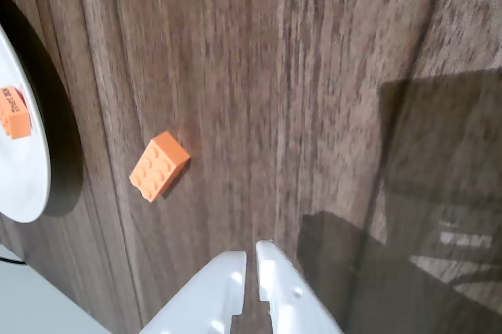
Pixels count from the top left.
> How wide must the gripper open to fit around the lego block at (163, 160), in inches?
Probably around 0.8 inches.
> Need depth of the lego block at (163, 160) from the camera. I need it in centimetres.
Approximately 16.0 centimetres.
